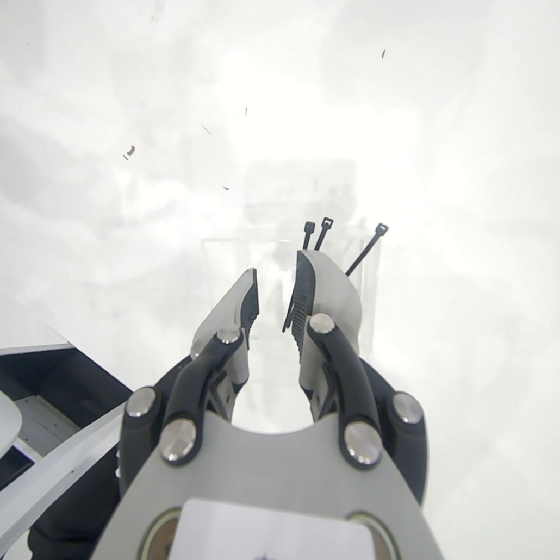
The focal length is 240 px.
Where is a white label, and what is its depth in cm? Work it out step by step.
Position in the image: (219, 537)
Edge pixels: (175, 536), (371, 536)
Span in the image = 371 − 175 = 196 px
Physical span ≈ 3.7 cm
Distance from the camera = focal length × physical span ÷ span in the image = 240 × 3.7 ÷ 196 = 4.5 cm
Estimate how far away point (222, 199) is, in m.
0.17
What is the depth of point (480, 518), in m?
0.19
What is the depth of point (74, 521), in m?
0.61
